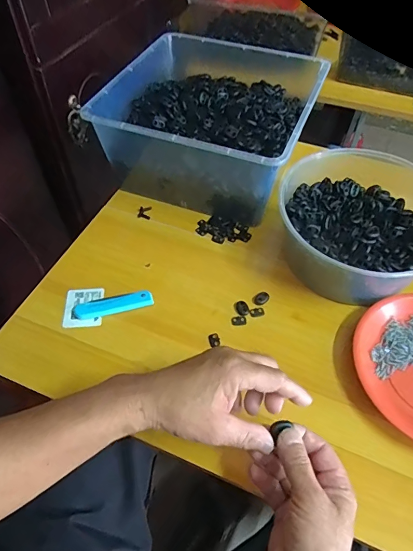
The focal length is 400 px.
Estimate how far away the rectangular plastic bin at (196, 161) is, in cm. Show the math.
Edges: (87, 103), (291, 157)
True size ≈ 35.0 cm
Size in the image = √((291 - 87)² + (157 - 103)²) = 211 px
Distance from the camera = focal length · true size / size in the image = 400 · 35.0 / 211 = 66.4 cm
